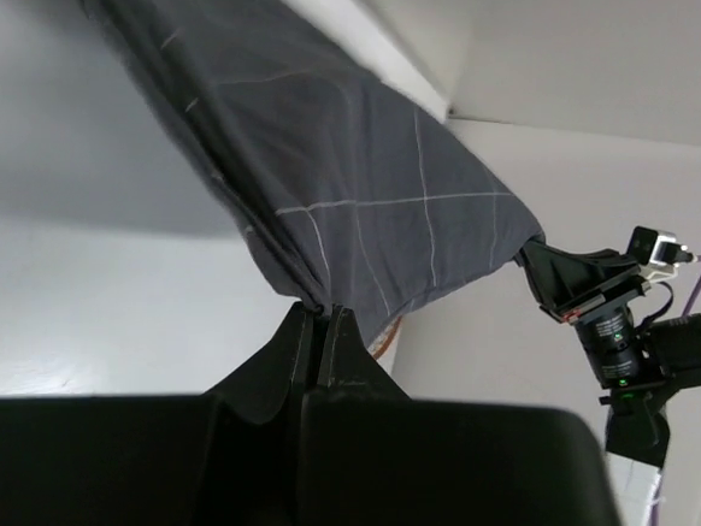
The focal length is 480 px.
estimated depth of pixel (219, 288): 47 cm.
which nearer pixel (251, 392) vs pixel (54, 362): Pixel (251, 392).
farther target (pixel (1, 107), pixel (493, 111)): Pixel (493, 111).
closer to camera (pixel (661, 293) vs pixel (105, 319)): Pixel (105, 319).
